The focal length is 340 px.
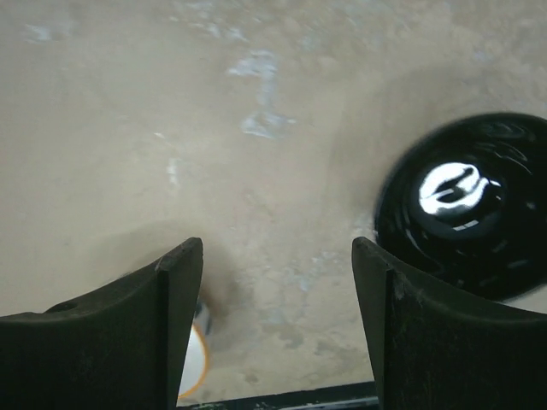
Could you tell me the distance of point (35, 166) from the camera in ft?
0.871

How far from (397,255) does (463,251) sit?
4.6 cm

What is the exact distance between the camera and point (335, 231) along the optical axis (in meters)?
0.251

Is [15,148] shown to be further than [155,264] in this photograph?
Yes

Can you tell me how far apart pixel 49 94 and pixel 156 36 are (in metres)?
0.096

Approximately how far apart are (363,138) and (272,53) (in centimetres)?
8.1

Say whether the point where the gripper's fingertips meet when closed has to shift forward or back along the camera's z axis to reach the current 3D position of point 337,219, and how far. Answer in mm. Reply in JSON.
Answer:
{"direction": "forward", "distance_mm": 98}

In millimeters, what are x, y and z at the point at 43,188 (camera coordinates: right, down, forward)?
(-193, -17, 271)

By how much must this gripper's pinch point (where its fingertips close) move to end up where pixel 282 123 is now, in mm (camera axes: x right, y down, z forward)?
(3, -74, 79)

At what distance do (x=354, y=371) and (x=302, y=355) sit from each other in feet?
0.158

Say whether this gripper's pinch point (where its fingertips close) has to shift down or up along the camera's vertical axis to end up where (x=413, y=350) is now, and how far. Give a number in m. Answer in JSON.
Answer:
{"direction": "down", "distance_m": 0.019}

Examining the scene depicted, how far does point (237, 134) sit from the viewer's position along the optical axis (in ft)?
0.771

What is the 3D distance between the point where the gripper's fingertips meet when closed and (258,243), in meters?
0.115

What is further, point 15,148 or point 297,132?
point 15,148

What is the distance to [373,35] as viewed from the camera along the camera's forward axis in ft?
0.663

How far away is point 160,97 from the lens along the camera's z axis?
9.17 inches

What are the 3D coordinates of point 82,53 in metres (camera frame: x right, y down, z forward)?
(-0.136, -0.108, 0.229)

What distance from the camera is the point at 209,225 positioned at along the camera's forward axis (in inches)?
10.38

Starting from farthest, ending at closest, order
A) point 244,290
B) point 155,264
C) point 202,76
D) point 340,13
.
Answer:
point 244,290
point 202,76
point 340,13
point 155,264

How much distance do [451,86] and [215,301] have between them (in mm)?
239

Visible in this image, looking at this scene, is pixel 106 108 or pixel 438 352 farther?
pixel 106 108

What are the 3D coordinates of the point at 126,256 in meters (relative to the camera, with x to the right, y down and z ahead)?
(-0.131, 0.040, 0.285)

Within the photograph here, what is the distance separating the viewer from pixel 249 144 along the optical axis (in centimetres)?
23.6

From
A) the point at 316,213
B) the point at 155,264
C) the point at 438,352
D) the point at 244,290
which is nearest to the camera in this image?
the point at 438,352

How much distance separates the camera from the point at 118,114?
241 millimetres

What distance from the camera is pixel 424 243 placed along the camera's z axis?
24.1cm

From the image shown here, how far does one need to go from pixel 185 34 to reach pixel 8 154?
17.8cm
